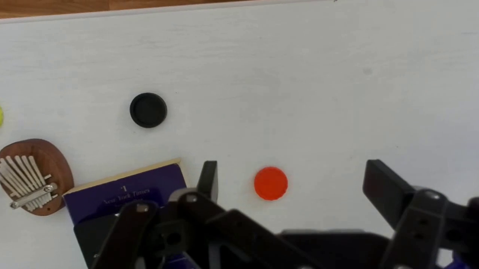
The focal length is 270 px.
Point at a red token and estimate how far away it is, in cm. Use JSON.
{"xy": [271, 183], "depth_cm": 26.0}
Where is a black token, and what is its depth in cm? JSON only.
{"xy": [148, 110], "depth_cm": 24.8}
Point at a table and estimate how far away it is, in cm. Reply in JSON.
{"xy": [322, 93], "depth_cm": 25.3}
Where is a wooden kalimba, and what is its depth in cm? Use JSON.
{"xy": [35, 177], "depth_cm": 23.4}
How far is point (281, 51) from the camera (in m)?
0.248
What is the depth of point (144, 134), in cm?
25.4
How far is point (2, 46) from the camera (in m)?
0.243
